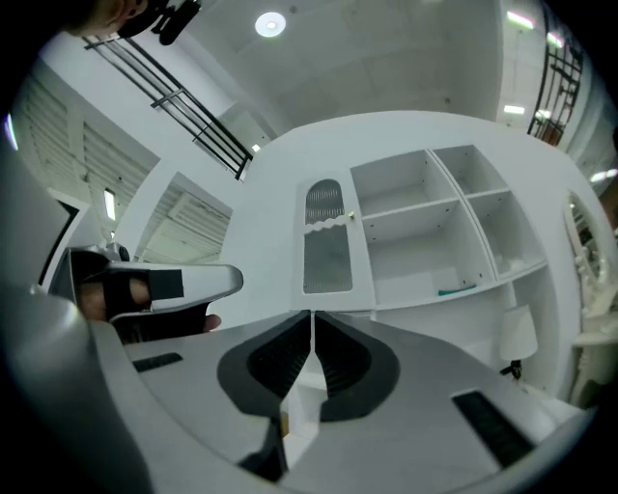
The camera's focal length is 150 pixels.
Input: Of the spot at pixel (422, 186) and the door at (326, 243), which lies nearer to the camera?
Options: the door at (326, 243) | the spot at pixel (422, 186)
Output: the door at (326, 243)
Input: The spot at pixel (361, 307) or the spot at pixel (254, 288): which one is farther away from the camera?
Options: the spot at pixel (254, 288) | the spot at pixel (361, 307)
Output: the spot at pixel (254, 288)
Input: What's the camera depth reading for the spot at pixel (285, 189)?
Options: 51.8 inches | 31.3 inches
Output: 51.8 inches
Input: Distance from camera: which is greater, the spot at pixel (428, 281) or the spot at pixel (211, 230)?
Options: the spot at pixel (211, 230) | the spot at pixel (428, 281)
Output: the spot at pixel (211, 230)
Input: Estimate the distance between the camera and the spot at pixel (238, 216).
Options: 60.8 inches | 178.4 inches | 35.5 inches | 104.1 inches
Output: 60.8 inches
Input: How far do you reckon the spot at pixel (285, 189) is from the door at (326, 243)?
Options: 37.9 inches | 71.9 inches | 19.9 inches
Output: 37.9 inches
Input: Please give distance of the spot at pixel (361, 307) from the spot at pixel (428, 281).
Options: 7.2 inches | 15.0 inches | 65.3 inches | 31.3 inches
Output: 15.0 inches
